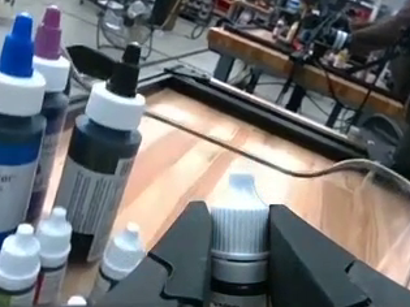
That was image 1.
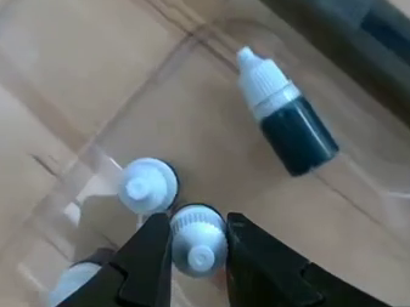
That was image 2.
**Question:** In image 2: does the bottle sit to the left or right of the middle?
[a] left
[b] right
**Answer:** b

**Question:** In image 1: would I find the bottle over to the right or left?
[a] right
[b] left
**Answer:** b

